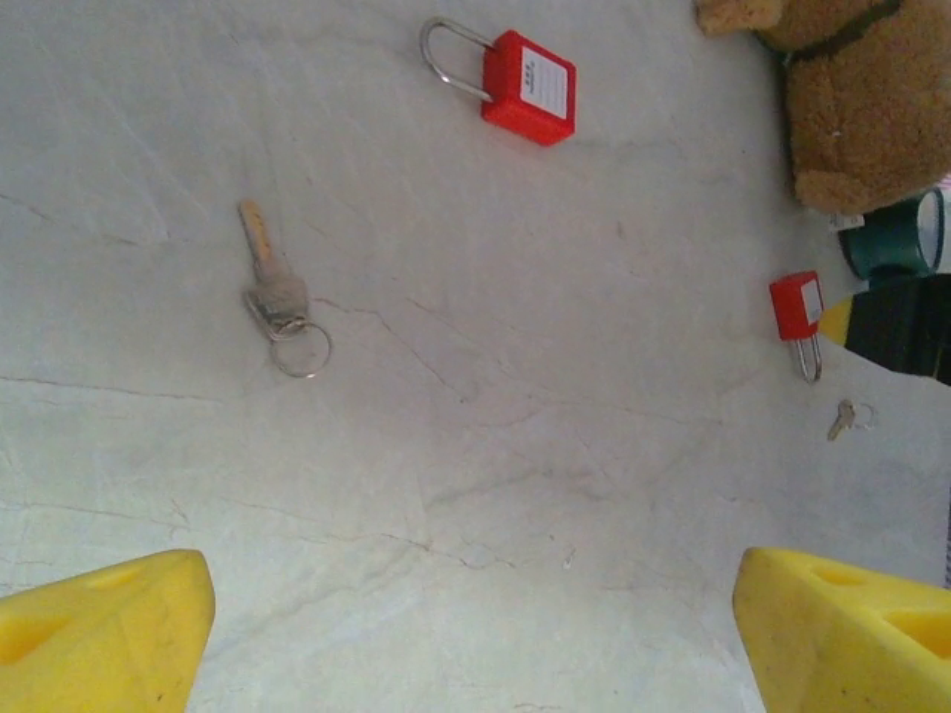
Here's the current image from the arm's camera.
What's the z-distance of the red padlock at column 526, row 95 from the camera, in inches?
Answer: 10.8in.
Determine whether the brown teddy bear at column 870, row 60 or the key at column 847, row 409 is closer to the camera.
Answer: The brown teddy bear.
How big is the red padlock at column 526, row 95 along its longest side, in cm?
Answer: 8.4cm.
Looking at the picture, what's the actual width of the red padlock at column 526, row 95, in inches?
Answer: 1.5in.
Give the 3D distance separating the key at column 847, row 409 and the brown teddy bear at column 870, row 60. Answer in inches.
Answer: 11.1in.
